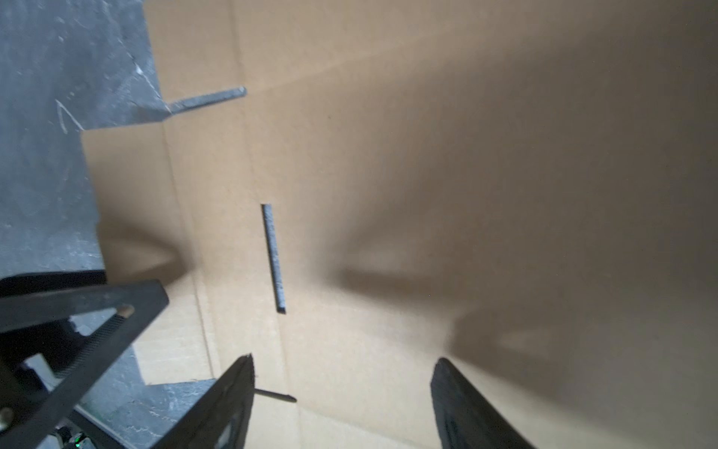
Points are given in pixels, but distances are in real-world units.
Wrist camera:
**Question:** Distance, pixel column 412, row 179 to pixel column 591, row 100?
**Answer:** 5.6 centimetres

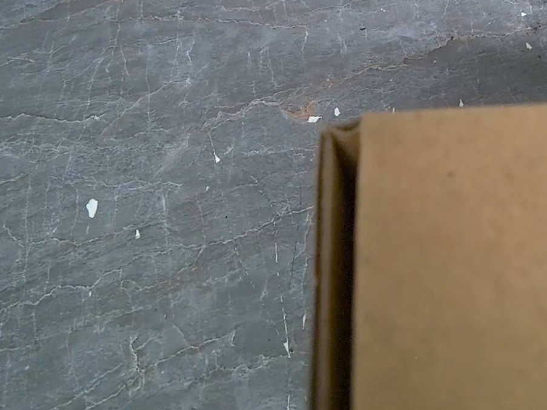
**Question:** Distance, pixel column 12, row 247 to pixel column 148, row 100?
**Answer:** 10.0 centimetres

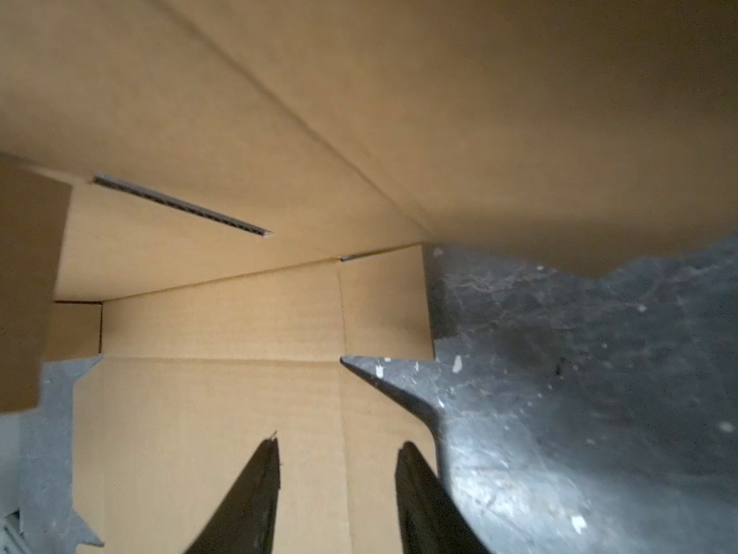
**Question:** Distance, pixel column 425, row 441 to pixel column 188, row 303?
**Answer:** 17.8 centimetres

